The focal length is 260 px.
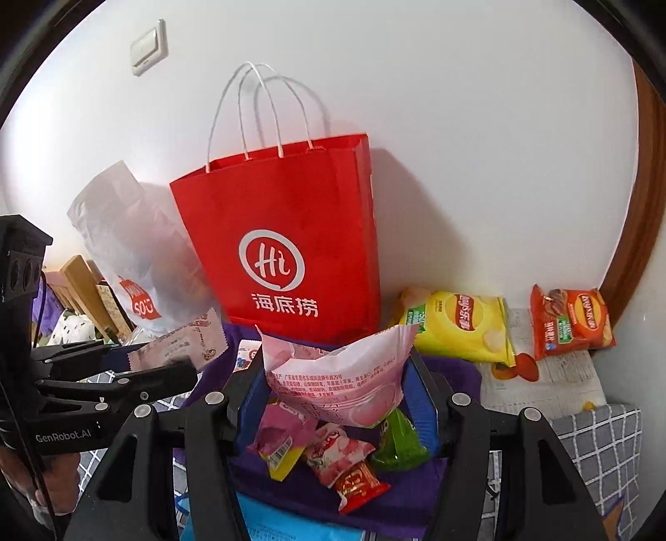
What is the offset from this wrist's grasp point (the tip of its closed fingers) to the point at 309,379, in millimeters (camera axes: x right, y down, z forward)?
(-12, 0, -37)

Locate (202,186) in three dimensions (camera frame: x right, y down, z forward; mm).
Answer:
(-147, -105, 238)

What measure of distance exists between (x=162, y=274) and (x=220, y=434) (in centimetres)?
33.9

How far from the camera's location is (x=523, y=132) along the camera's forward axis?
0.21 metres

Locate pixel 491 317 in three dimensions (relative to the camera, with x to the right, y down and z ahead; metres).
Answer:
(0.220, 0.049, 0.320)

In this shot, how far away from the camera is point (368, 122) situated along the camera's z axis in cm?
25.9

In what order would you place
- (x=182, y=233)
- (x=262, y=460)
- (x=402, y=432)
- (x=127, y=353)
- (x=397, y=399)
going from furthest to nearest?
1. (x=182, y=233)
2. (x=262, y=460)
3. (x=402, y=432)
4. (x=127, y=353)
5. (x=397, y=399)

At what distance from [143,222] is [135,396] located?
29.7 cm

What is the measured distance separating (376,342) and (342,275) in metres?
0.18

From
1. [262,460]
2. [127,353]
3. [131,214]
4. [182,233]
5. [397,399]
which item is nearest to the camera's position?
[397,399]

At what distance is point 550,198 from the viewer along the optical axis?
253 millimetres

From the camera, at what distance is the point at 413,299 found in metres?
0.36

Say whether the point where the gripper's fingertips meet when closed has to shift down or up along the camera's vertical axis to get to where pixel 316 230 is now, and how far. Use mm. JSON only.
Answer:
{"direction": "up", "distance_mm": 87}

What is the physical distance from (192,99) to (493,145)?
0.41m

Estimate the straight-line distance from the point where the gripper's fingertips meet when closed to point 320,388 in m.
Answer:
0.04

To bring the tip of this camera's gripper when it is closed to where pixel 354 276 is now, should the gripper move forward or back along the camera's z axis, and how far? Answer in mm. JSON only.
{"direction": "forward", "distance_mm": 137}

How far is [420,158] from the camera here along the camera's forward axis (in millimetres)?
276

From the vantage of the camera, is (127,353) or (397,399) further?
(127,353)

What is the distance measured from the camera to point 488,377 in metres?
0.29

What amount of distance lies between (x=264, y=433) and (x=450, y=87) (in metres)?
0.42

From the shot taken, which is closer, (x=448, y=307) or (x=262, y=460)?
(x=262, y=460)

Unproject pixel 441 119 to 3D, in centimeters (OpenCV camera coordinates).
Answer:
(12.0, -19.0, 23.6)

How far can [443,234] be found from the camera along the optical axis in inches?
13.08

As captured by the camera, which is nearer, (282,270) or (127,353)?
(127,353)

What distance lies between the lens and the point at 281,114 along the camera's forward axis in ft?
0.87

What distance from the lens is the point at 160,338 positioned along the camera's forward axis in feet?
0.46

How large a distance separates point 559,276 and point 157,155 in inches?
28.11
